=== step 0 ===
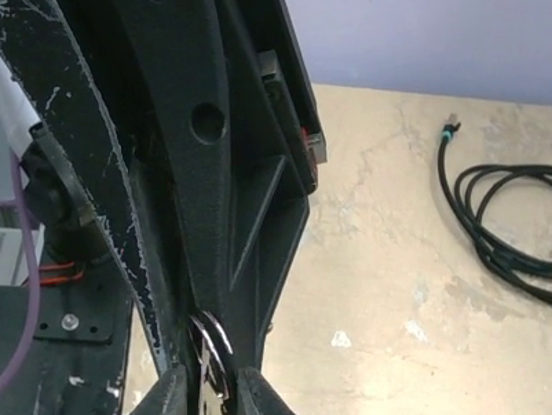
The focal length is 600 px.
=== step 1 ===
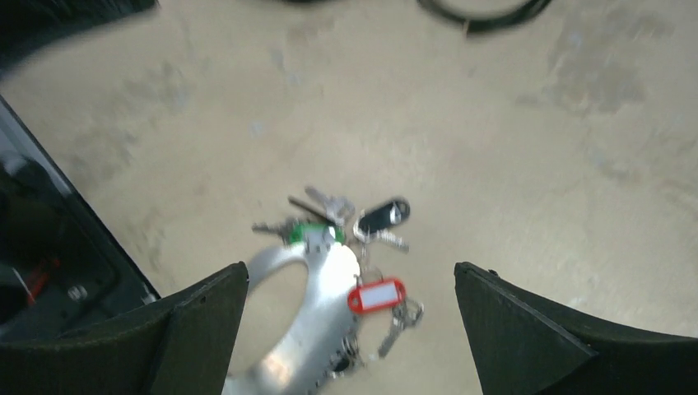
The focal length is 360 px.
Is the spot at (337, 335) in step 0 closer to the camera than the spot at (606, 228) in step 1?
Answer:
No
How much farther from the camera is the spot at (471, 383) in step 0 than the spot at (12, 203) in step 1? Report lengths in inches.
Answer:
8.0 in
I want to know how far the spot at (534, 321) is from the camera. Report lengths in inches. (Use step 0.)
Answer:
22.2 in
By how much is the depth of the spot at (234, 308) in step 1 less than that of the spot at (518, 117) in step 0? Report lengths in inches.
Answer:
24.5 in
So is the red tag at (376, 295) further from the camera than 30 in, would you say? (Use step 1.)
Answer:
No
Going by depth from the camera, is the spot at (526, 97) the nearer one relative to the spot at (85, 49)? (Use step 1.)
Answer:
Yes
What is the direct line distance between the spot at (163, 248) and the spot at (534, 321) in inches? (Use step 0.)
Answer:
19.6 in
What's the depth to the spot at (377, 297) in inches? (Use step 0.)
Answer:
21.7 in
